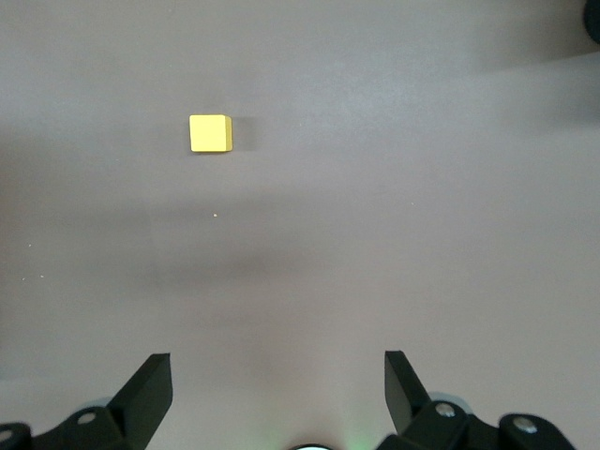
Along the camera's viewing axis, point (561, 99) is 0.533m out.
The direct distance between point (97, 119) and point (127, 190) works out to 0.115m.
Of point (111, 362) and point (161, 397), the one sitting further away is point (111, 362).
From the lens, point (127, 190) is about 0.572m away.
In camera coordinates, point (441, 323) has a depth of 0.616m.
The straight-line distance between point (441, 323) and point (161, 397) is 0.567m.
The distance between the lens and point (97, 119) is 0.548m.
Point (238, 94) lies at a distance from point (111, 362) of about 0.513m.
